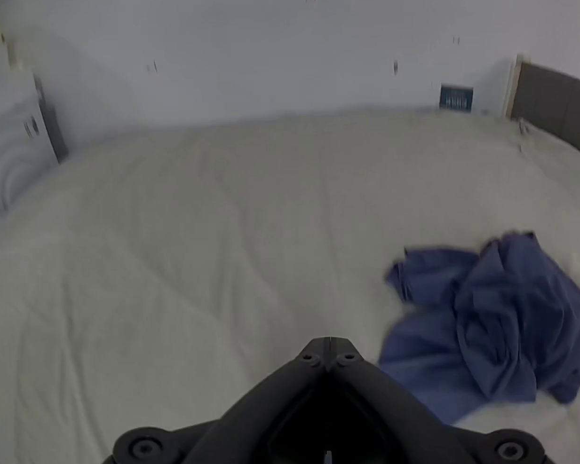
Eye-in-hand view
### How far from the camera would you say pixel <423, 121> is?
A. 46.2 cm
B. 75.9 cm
B. 75.9 cm

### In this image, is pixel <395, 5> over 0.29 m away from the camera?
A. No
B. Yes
B. Yes

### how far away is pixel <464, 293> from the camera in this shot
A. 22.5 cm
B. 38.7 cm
A. 22.5 cm

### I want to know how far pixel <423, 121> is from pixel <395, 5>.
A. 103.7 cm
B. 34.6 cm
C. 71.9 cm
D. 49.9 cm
D. 49.9 cm

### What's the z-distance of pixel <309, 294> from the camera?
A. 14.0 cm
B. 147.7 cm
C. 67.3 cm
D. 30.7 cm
D. 30.7 cm

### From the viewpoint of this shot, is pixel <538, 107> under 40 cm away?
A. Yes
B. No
B. No

